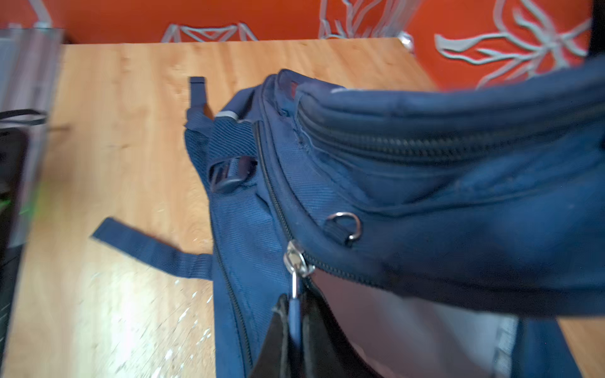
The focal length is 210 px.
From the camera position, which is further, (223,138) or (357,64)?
(357,64)

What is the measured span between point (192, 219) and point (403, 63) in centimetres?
57.1

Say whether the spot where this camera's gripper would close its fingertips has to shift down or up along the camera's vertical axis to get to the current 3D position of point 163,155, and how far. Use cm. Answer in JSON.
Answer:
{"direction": "up", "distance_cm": 8.6}

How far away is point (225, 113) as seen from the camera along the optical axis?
0.765 feet

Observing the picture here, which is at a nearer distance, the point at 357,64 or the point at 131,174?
the point at 131,174

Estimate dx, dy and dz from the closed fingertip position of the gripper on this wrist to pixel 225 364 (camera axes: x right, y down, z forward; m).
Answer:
(-0.053, 0.082, 0.070)

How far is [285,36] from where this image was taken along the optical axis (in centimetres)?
52.2

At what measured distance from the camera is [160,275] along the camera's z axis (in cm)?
23.3

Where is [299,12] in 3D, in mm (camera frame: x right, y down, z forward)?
(9, -369, 490)

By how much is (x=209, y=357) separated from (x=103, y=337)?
10.2 cm

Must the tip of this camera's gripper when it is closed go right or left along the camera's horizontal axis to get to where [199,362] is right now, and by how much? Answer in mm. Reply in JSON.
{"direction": "left", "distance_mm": 93}

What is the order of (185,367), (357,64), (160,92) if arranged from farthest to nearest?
(357,64)
(160,92)
(185,367)

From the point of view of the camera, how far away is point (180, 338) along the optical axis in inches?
8.35

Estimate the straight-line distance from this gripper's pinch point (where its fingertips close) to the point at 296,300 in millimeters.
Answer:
17

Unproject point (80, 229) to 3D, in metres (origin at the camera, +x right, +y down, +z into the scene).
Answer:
(-0.244, 0.051, 0.240)

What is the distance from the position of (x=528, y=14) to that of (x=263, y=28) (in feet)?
1.629

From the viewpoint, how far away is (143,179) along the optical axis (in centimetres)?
27.9

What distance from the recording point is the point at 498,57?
16.19 inches

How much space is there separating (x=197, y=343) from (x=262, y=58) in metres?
0.450

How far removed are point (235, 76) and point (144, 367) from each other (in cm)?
40.2

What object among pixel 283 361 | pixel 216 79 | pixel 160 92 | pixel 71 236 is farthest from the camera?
pixel 216 79

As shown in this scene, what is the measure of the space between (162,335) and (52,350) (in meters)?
0.091

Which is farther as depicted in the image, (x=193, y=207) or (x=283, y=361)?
(x=193, y=207)

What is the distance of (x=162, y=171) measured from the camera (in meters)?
0.288

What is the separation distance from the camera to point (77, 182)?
0.863ft

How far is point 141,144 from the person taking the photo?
0.302 metres

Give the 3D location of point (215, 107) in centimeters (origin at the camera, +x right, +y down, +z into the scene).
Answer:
(-13.4, -11.7, 35.5)
